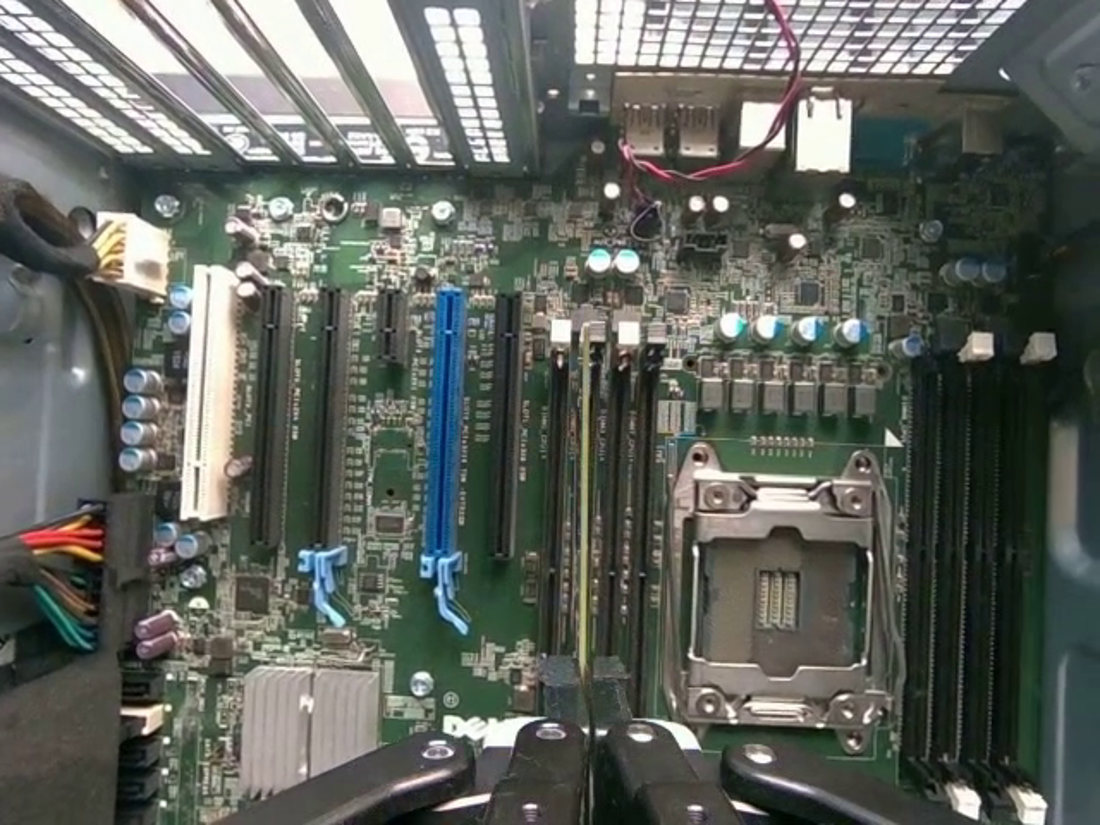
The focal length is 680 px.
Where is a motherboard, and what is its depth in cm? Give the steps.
Location: (464, 430)
Edge pixels: (157, 500), (1041, 459)
Size in the image = sqrt((1041 - 157)**2 + (500 - 459)**2) = 885 px
Physical size ~ 30.7 cm
Distance from the camera = focal length * physical size / size in the image = 680 * 30.7 / 885 = 23.6 cm
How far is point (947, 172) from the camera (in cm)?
23.2
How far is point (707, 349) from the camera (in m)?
0.236
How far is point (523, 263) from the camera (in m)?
0.239
